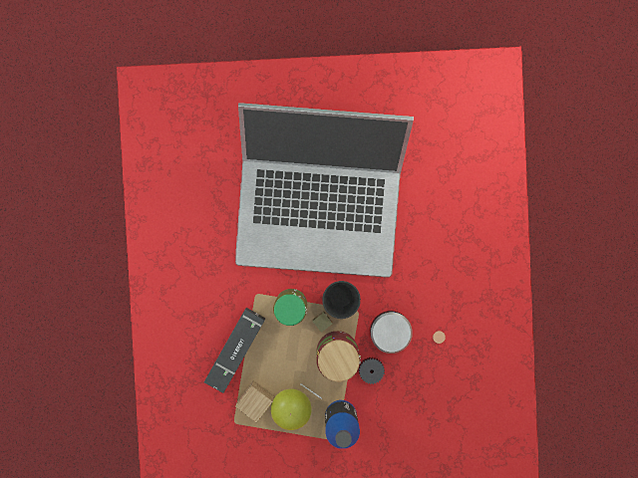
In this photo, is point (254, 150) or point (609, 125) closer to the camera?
point (254, 150)

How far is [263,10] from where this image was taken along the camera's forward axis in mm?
2462

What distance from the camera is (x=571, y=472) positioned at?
2510 mm

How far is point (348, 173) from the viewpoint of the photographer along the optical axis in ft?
5.87

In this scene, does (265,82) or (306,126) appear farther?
(265,82)

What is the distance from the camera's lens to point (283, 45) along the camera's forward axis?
8.090ft

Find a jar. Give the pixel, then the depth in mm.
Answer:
(290, 307), 1700 mm

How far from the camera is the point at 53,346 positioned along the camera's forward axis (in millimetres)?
2496

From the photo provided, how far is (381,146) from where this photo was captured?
66.90 inches

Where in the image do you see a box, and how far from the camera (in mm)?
(234, 350), 1776 mm

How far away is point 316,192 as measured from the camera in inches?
70.39

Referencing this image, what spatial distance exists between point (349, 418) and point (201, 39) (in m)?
1.26

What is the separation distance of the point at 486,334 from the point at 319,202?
44.3 centimetres

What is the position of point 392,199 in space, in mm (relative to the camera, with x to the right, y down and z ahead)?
(150, -81, 1790)

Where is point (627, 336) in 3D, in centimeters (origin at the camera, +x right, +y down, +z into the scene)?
(88.4, 27.8, 249.6)

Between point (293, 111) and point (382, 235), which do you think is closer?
point (293, 111)

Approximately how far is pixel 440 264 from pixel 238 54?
1.00 metres

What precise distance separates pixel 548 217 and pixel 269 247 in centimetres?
102.8

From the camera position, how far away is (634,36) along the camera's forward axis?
2.47 m
